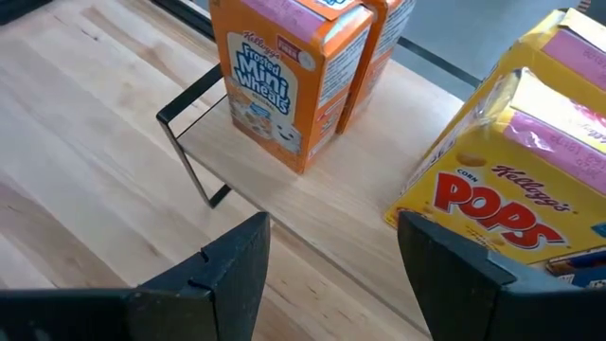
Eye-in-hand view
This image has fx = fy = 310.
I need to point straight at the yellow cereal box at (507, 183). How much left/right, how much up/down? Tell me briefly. Adjust 0.077 metres right and 0.003 metres up.
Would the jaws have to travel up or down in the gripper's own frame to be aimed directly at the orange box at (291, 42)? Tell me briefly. Shift up.
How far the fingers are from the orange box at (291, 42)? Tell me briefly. I estimate 0.083 metres.
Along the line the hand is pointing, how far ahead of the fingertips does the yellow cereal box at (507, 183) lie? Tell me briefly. Approximately 0.028 metres.
